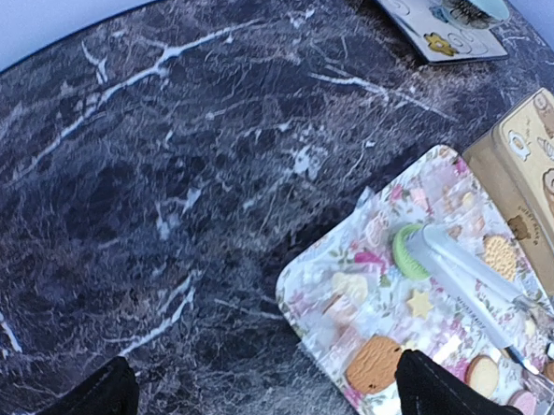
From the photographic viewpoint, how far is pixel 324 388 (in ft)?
0.646

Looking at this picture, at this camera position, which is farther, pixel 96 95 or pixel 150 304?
pixel 96 95

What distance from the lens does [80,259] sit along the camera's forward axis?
0.194 meters

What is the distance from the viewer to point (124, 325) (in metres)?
0.187

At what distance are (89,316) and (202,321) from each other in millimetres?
79

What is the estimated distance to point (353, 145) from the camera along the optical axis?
0.264 metres

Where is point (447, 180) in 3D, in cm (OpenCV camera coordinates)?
(15.0, -2.3, 25.6)

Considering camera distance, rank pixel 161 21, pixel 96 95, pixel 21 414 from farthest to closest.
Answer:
pixel 161 21, pixel 96 95, pixel 21 414

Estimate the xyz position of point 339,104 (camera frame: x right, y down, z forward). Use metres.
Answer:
(0.057, -0.093, 0.276)

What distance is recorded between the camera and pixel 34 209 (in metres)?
0.197

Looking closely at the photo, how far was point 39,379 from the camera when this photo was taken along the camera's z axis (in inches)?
6.28

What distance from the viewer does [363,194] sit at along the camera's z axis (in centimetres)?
25.0

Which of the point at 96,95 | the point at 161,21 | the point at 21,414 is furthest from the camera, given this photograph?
the point at 161,21

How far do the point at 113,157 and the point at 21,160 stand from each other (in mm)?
89

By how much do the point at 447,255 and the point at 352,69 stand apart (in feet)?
0.645

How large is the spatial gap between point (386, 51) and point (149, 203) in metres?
0.290

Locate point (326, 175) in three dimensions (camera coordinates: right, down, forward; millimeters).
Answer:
(39, -25, 249)

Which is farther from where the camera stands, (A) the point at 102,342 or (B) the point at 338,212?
(B) the point at 338,212

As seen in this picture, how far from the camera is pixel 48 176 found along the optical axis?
0.207 meters

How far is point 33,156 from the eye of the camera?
21.0 cm

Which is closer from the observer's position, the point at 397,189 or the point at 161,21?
the point at 397,189

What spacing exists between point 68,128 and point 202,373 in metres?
0.218

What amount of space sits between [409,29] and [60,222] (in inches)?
16.05
